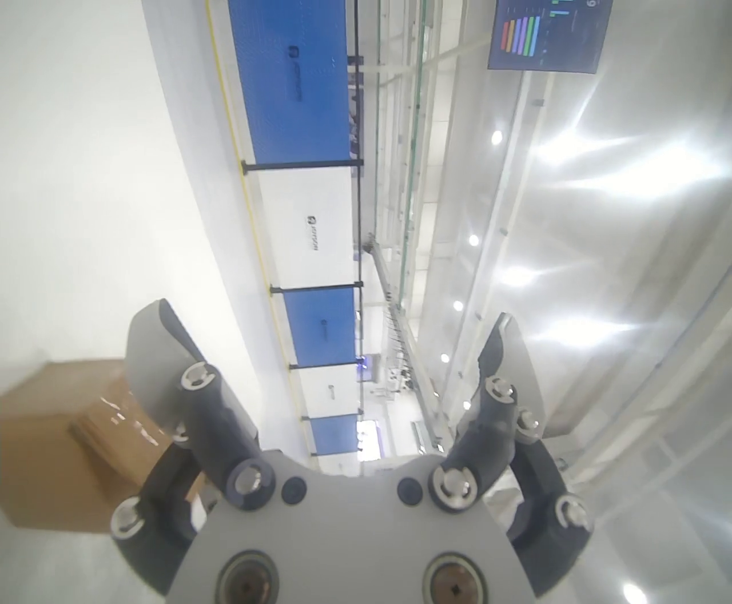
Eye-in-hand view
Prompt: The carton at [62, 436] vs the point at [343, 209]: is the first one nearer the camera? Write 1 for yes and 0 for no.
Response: 1

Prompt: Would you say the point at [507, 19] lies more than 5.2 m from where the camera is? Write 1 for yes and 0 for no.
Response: 0

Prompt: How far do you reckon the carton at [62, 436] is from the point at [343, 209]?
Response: approx. 3.16 m

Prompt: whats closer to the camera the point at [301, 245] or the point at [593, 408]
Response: the point at [301, 245]

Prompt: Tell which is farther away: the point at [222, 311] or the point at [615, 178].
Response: the point at [615, 178]

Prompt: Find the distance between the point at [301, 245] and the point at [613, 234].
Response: approx. 4.34 m

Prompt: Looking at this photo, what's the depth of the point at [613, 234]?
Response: approx. 3.68 m

